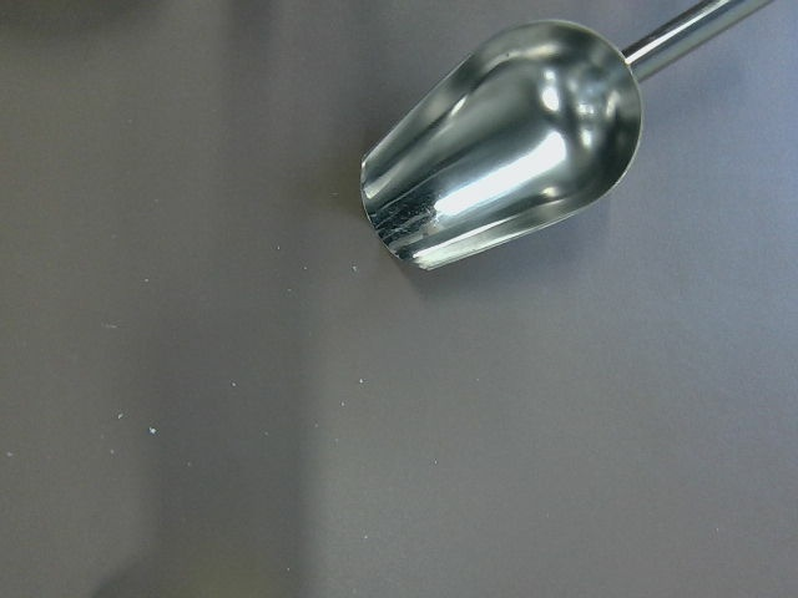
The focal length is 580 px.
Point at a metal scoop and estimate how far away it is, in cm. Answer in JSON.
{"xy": [511, 138], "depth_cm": 30.0}
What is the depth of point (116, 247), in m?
0.319
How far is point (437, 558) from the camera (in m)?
0.322
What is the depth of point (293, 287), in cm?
32.1
